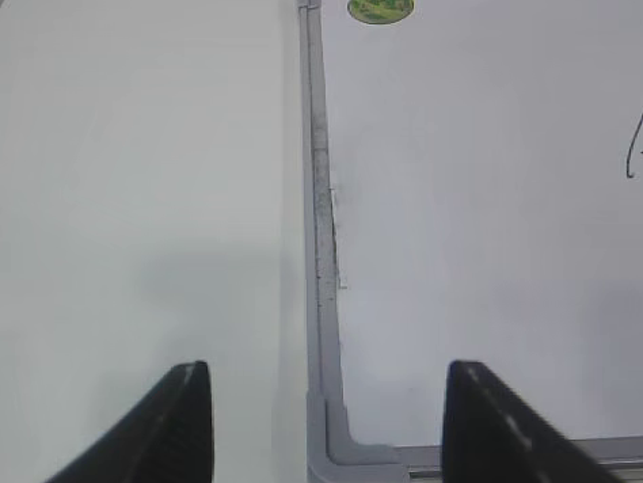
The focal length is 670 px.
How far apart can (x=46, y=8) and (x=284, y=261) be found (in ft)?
1.243

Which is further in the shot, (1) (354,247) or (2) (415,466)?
(1) (354,247)

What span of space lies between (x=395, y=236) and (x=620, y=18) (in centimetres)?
28.9

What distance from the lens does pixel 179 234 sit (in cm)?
42.6

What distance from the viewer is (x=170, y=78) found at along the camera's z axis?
53.3 centimetres

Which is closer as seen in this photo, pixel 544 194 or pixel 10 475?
pixel 10 475

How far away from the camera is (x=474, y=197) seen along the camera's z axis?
42.3cm

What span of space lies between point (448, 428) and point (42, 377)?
308 mm

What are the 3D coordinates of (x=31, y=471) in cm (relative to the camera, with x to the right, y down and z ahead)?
(-14.3, 11.4, 33.2)

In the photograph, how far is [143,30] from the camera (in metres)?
0.579

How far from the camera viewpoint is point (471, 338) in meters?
0.359

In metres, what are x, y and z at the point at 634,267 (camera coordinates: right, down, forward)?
(0.177, 0.015, 0.382)

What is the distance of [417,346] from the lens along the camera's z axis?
0.358 meters

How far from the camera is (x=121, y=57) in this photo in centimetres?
55.5

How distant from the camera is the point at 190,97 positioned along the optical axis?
20.32 inches

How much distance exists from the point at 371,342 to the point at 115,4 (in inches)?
16.68

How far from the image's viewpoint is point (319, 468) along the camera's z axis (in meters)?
0.314

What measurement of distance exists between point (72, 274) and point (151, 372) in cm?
9.2

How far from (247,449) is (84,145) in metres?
0.269

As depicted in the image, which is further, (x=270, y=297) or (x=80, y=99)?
(x=80, y=99)

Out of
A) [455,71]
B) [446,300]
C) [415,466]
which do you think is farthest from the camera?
[455,71]

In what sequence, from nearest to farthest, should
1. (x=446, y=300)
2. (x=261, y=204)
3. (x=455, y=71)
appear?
1. (x=446, y=300)
2. (x=261, y=204)
3. (x=455, y=71)

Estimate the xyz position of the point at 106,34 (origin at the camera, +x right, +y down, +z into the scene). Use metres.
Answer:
(-0.186, -0.179, 0.578)
